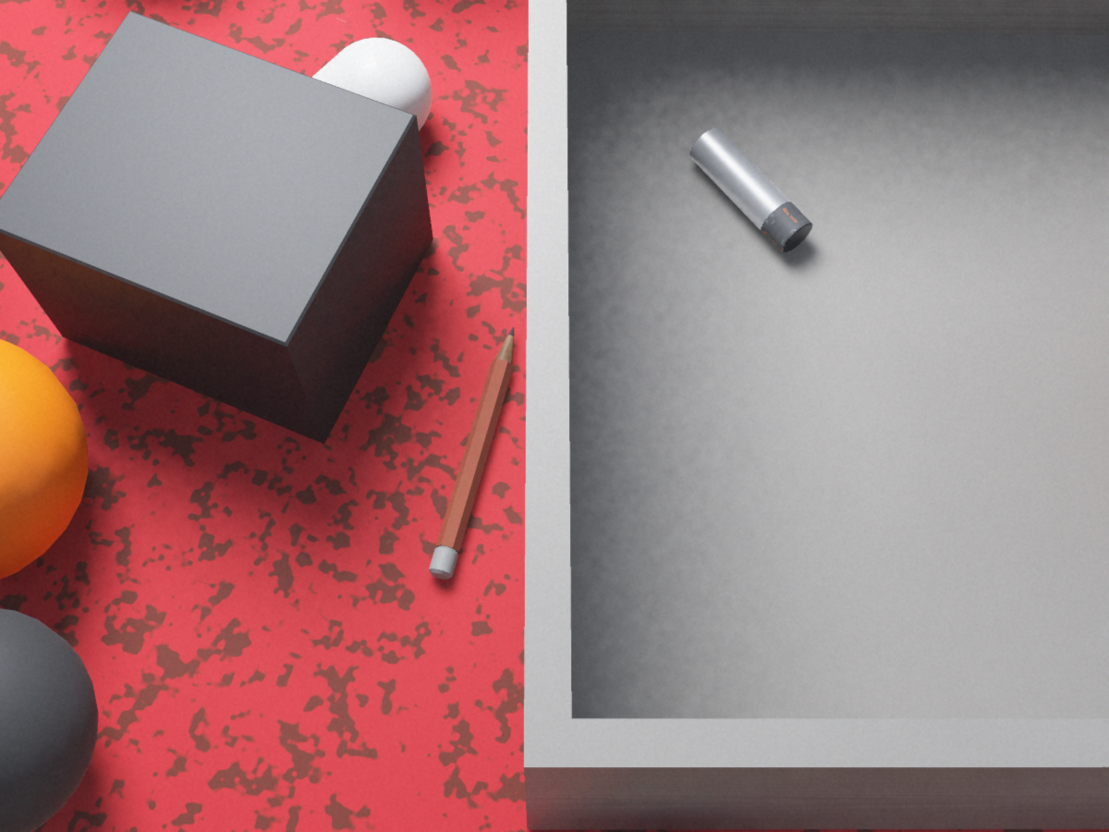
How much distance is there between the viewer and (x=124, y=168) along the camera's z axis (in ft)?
1.30

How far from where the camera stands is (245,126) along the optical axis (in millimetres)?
403

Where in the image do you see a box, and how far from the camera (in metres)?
(222, 223), 0.390 metres

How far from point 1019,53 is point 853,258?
11.4cm

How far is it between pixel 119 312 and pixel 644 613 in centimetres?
18.6

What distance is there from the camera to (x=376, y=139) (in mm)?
402

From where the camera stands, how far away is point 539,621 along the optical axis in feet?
0.98

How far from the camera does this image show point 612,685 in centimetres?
41.0

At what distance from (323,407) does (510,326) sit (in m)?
0.07

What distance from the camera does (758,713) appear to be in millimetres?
407

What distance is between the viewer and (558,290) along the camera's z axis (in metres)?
0.33

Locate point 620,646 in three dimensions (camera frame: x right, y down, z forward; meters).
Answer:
(0.020, 0.071, 0.415)

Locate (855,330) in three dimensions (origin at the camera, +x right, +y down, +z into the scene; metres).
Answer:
(0.103, -0.029, 0.459)

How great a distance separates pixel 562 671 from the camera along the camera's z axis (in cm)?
29.4

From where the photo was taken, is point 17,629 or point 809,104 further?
point 809,104

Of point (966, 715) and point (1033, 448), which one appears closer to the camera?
point (966, 715)

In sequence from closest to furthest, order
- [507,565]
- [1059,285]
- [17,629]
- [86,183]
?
[17,629] < [86,183] < [507,565] < [1059,285]

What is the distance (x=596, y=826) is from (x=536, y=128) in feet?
0.65
